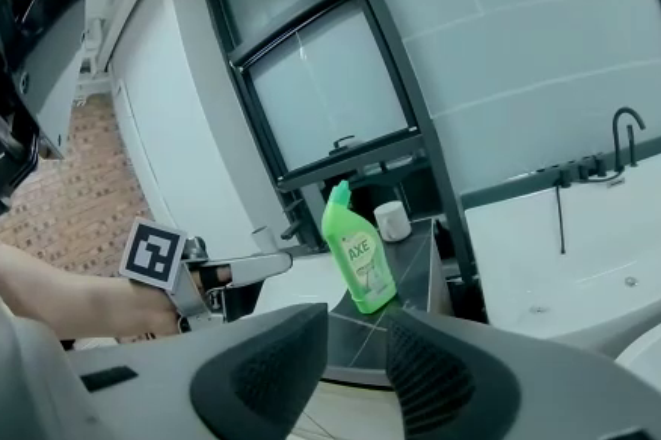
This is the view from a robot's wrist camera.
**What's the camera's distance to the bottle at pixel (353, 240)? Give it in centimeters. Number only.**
36.3

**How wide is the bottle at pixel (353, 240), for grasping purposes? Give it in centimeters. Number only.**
8.2

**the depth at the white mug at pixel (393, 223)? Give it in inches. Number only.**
23.4

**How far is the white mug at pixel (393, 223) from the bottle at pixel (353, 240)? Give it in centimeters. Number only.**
25.0

